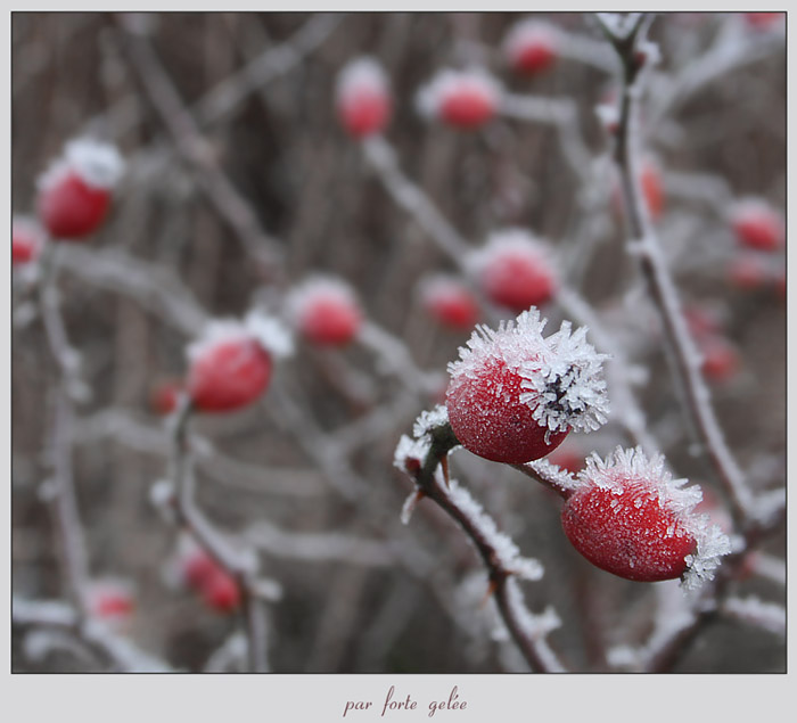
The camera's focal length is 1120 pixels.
Input: For this image, determine the depth of the out-of-focus red berry seen at 79,189.
Output: approximately 6.6 inches
Input: Check which of point 494,392 and point 56,210 is farther from the camera.
Output: point 56,210
Input: Give me the range from the camera to the thin branch seen at 663,279.
Output: approximately 5.5 inches
Input: Please determine whether point 35,319 is closer to the camera than point 570,482. Answer yes or no.
Output: no
Input: Between the out-of-focus red berry seen at 79,189 and the thin branch seen at 663,279, what's the distance?
Output: approximately 3.4 inches
